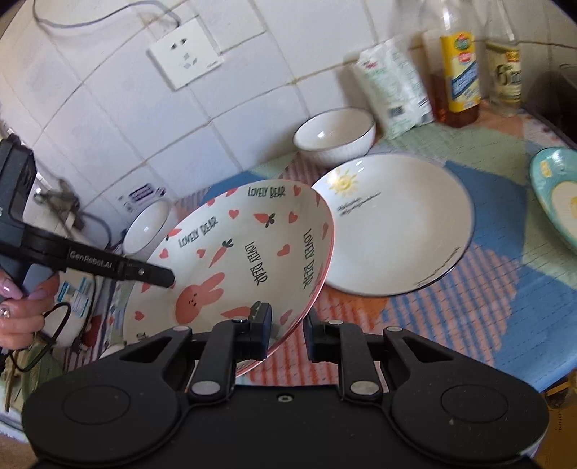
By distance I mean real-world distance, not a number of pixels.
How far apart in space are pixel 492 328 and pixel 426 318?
69 mm

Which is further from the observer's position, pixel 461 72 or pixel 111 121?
pixel 111 121

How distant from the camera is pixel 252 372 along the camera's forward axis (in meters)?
0.26

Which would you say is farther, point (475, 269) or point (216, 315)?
point (475, 269)

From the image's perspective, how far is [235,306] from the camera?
18.4cm

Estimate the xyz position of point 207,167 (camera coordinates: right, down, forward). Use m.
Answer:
(-0.143, -0.153, 0.473)

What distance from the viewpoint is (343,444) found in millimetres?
40

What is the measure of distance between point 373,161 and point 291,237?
0.21 meters

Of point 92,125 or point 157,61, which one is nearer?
point 157,61

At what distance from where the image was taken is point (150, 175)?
1.535 ft

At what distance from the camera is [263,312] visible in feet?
0.39

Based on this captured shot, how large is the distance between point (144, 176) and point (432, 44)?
1.852 feet

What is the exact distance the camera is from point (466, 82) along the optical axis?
0.28 metres

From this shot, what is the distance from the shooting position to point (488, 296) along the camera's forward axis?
20.0 cm

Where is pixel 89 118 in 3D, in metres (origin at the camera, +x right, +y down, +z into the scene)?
(-0.355, -0.237, 0.350)

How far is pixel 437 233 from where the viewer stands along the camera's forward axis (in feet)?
0.82

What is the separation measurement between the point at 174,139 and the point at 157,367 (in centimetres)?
45.3

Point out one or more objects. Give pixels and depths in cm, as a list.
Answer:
- white packet (393, 87): 32.4 cm
- wall socket (184, 54): 30.3 cm
- white sun plate (400, 231): 27.8 cm
